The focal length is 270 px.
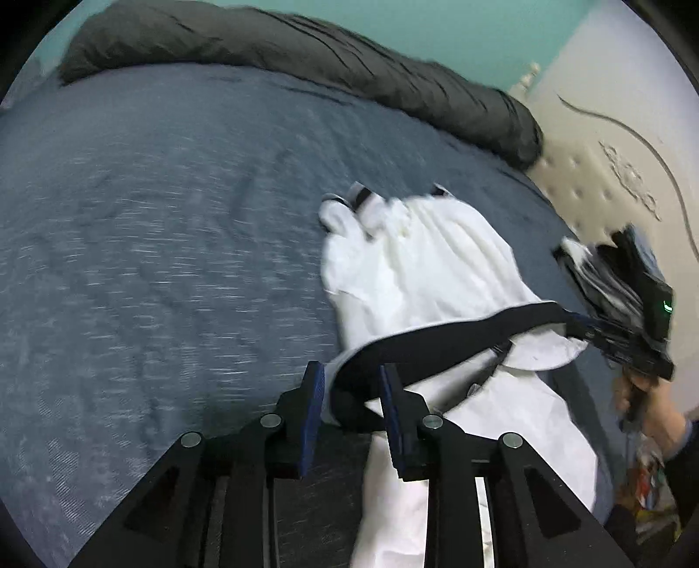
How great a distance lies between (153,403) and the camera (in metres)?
0.120

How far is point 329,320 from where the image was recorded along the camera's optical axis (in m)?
0.211

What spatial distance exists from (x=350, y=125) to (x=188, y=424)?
0.565 meters

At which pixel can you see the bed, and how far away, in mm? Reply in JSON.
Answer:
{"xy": [153, 218], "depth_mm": 184}

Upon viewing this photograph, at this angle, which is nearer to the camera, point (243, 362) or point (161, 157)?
point (243, 362)

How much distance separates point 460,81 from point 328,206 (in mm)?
1004

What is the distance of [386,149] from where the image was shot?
1.557ft

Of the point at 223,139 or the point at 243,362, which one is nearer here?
the point at 243,362

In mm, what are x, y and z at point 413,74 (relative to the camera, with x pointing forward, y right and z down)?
(652, 209, -740)

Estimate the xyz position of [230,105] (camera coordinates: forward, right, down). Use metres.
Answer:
(0.338, -0.205, -0.325)

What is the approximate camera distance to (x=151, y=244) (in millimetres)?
172

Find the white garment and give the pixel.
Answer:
(415, 271)

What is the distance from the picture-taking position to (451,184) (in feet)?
1.699

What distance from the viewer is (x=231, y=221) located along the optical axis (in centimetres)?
22.2

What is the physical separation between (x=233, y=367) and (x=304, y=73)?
2.508 ft

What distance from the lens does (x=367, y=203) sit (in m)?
0.259

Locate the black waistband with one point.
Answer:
(441,336)

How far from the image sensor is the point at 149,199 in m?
0.189

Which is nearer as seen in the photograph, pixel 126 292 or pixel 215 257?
pixel 126 292

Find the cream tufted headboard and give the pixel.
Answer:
[612,174]

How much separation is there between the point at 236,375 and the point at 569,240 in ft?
2.729
